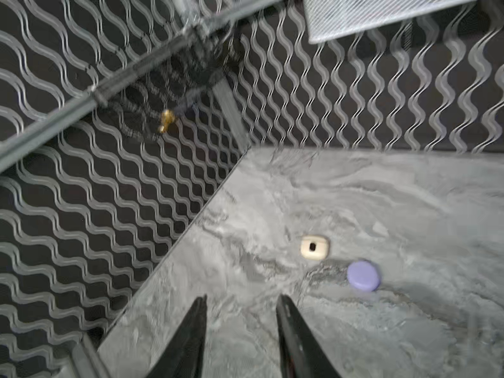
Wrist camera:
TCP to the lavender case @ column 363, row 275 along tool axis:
20 centimeters
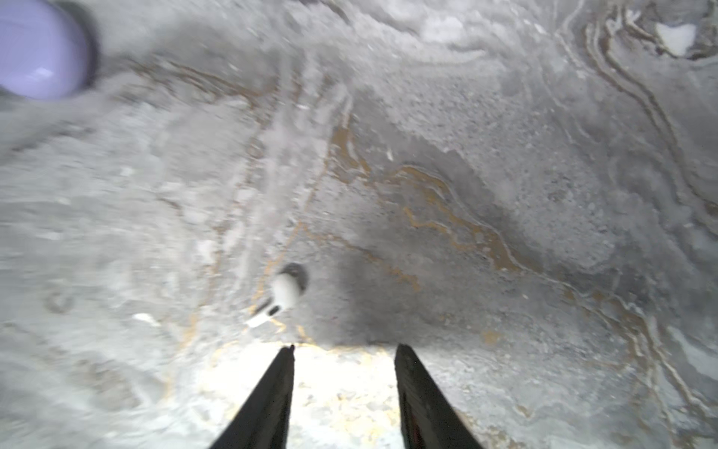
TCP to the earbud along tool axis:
4 centimeters
